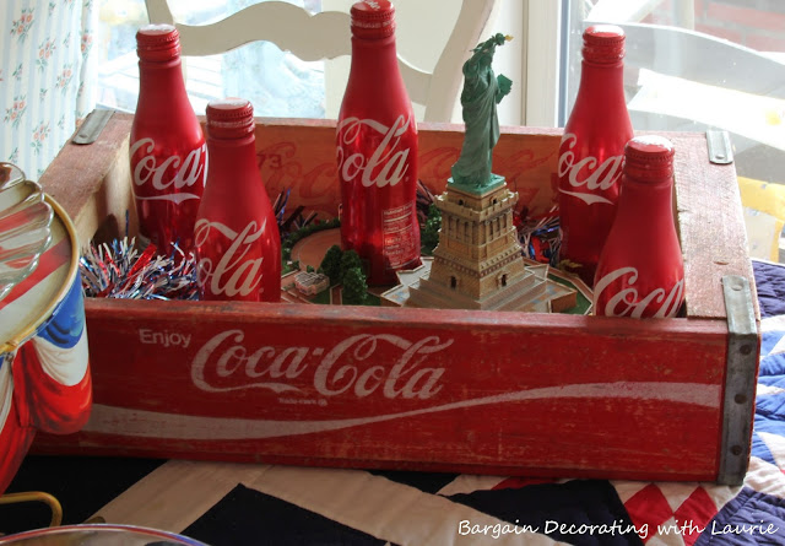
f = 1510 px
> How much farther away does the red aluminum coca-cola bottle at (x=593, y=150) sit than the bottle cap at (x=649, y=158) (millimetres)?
186 mm.
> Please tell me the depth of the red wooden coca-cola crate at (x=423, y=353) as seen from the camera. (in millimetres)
961 mm.
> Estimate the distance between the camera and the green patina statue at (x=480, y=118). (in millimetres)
1026 mm.
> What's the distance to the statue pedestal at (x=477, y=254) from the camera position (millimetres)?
1044 mm.
